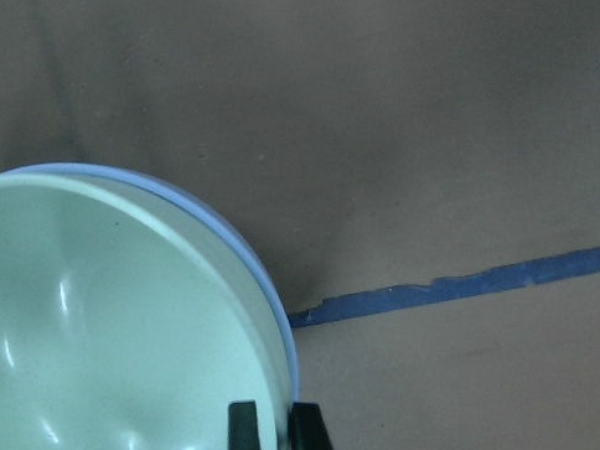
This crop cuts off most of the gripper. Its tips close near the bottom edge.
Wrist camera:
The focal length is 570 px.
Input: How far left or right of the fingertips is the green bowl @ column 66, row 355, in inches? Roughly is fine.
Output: From here, 3 inches to the left.
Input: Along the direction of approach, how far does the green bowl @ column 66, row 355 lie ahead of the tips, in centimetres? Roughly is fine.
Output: Looks like 7 centimetres.
